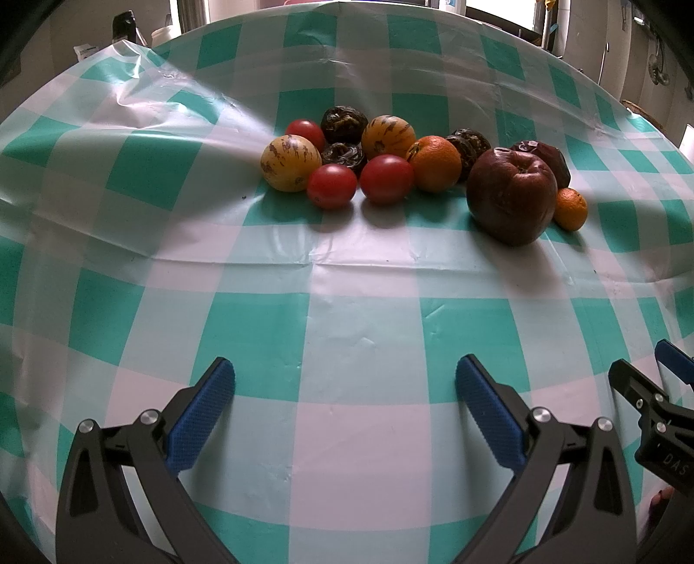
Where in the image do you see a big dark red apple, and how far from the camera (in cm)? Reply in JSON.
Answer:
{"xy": [512, 195], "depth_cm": 13.3}

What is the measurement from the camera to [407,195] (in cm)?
17.7

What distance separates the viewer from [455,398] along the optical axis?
106 mm

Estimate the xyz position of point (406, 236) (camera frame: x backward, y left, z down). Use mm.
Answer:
(-166, -39, -31)

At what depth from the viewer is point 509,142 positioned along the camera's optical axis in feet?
0.70

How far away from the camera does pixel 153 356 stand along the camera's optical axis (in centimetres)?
11.6

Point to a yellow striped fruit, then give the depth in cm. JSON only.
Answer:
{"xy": [284, 163], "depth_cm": 16.8}

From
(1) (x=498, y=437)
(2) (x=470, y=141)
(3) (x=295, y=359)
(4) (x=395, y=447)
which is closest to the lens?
(1) (x=498, y=437)

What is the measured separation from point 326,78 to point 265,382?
0.876 feet

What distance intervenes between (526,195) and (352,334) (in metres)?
0.13

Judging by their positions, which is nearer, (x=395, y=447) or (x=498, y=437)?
(x=498, y=437)

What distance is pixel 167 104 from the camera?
159 mm

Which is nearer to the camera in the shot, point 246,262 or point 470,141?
point 246,262

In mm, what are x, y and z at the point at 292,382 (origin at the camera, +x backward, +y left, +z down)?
(-113, 24, 43)

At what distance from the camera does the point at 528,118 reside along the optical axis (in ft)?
0.68

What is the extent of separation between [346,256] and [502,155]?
12.2 cm

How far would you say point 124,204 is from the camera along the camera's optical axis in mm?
129

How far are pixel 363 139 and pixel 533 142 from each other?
15.5 centimetres

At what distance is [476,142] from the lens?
0.20 metres
